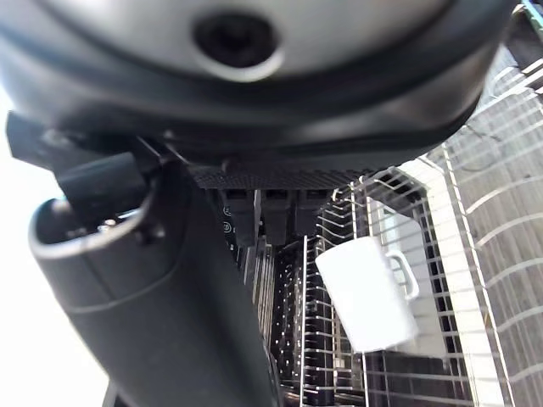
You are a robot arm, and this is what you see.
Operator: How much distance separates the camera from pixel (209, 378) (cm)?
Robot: 6.5
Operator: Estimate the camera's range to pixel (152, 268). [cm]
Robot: 5.0
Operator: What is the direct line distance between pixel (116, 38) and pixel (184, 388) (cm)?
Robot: 7.3
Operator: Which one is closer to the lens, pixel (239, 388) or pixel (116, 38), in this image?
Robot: pixel (116, 38)
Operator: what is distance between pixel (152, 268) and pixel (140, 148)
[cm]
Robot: 2.5
